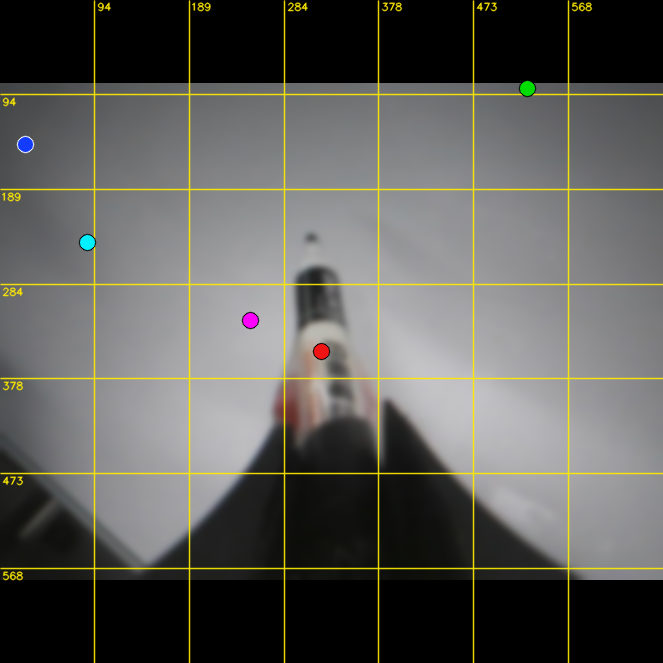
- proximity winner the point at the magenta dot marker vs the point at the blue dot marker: point at the magenta dot marker
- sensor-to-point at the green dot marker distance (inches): 9.4
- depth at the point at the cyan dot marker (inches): 14.7
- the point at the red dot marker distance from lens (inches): 5.5
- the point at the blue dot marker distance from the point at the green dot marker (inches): 13.1
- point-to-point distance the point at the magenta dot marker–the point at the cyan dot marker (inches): 5.7
